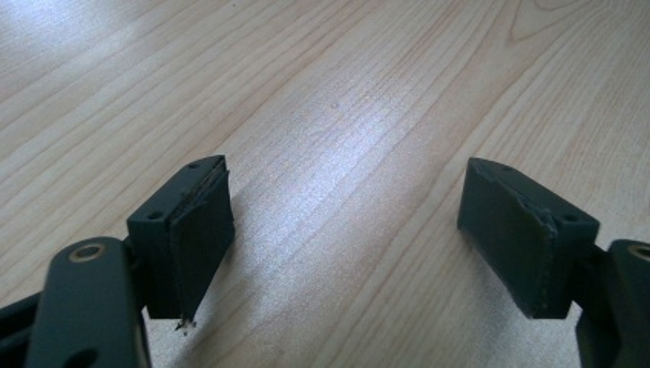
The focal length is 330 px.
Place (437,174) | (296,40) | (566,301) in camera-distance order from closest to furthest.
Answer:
1. (566,301)
2. (437,174)
3. (296,40)

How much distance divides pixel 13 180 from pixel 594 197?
0.634ft

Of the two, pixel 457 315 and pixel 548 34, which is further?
pixel 548 34

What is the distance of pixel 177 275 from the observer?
0.216 feet

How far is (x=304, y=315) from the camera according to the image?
9.3 cm

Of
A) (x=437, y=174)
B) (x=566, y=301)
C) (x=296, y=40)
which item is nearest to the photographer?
(x=566, y=301)

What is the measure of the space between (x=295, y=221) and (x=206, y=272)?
34 millimetres

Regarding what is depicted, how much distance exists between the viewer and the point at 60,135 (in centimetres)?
11.7

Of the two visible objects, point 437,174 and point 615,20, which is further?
point 615,20

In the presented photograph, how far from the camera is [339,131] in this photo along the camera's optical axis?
12.0cm

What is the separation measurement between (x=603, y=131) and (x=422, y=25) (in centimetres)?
8.2

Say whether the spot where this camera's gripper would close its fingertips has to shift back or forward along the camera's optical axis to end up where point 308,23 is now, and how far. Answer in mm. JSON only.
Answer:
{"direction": "forward", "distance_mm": 32}

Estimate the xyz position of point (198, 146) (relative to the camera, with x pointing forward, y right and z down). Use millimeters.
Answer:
(116, -44, -13)

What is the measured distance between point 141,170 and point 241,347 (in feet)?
0.217

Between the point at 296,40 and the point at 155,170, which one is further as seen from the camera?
the point at 296,40

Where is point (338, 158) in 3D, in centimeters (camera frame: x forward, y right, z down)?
(11.5, 0.4, -0.9)

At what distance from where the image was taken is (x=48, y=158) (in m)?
0.113

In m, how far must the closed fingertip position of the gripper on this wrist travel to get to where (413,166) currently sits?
0.022

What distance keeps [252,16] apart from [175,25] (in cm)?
3.3

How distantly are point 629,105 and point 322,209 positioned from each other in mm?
127

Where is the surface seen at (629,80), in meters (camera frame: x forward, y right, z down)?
(0.134, 0.123, -0.042)

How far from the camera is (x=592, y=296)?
0.063 m

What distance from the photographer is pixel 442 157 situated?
11.7 centimetres

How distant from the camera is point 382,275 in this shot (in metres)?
0.099

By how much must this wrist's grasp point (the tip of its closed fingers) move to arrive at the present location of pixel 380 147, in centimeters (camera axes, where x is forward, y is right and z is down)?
(0.6, 1.0, -1.5)

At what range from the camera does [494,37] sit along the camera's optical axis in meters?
0.143

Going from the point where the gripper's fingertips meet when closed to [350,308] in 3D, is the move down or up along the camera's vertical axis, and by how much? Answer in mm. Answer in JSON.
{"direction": "down", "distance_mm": 33}
